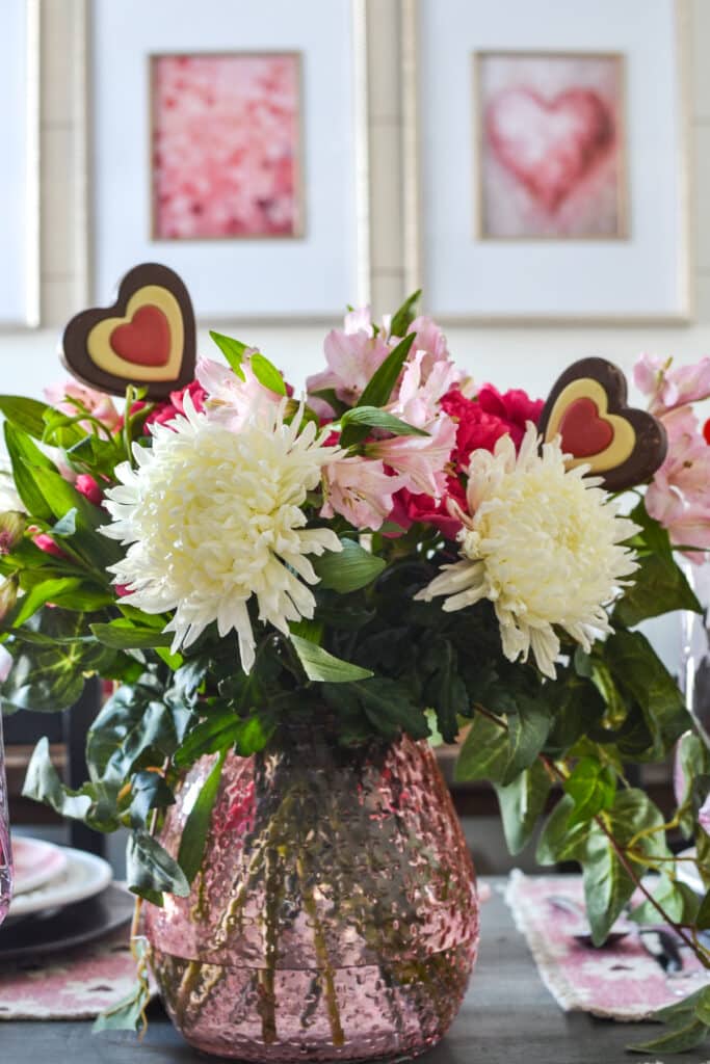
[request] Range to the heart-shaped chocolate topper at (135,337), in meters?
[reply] 1.11
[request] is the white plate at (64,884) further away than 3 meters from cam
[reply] no
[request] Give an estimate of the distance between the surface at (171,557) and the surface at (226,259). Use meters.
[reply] 1.94
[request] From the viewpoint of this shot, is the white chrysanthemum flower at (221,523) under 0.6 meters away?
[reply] no
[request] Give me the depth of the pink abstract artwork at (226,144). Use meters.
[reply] 2.85
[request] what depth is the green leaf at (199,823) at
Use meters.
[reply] 1.07
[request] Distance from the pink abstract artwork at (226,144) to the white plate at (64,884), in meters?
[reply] 1.69
